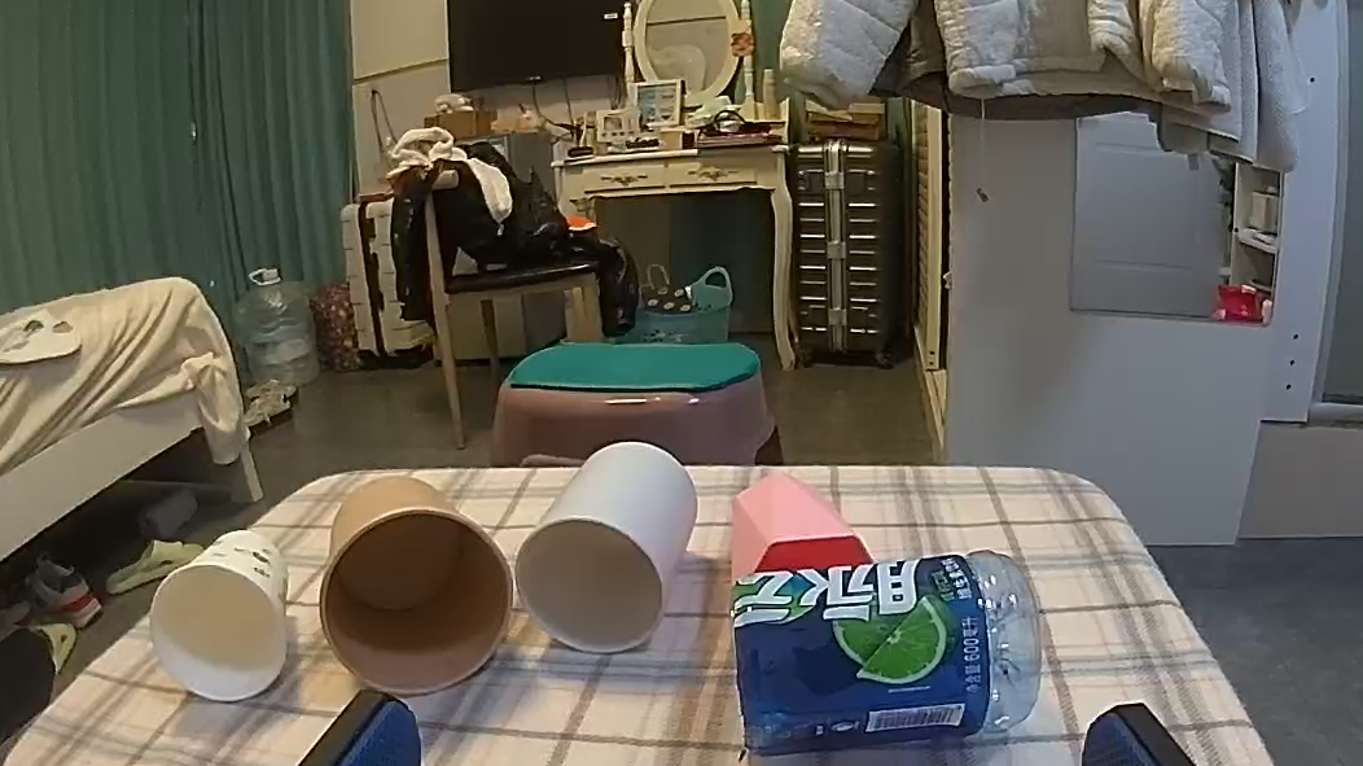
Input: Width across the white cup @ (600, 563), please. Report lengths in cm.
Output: 6.2 cm
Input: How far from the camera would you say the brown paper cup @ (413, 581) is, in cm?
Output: 38.6 cm
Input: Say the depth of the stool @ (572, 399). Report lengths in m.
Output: 0.885 m
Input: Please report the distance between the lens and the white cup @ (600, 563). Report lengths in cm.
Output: 34.9 cm
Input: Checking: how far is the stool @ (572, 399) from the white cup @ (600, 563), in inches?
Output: 22.3 in
